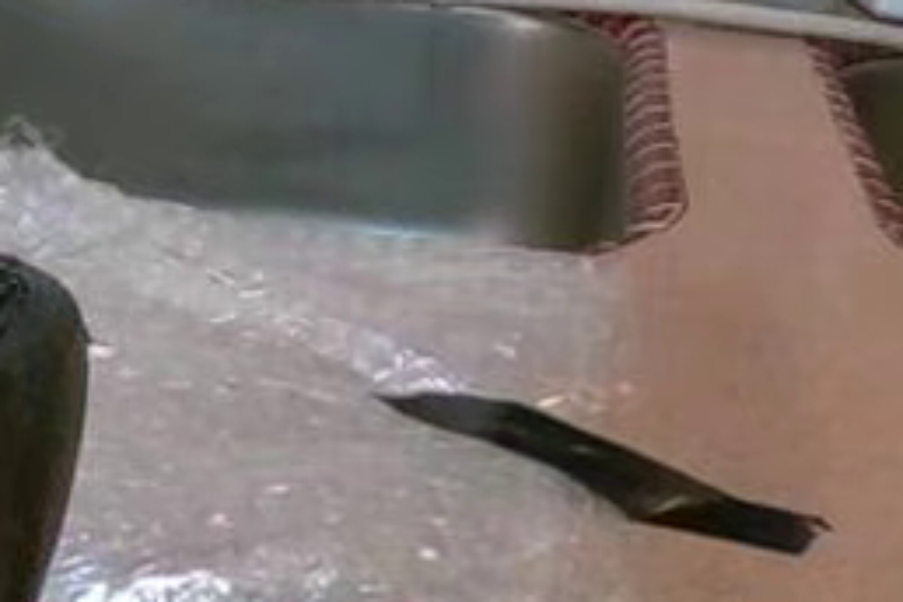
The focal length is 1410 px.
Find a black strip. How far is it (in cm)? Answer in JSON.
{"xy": [603, 467], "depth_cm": 29.5}
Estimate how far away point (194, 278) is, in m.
0.332
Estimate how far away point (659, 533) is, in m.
0.286
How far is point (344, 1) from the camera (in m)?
0.687
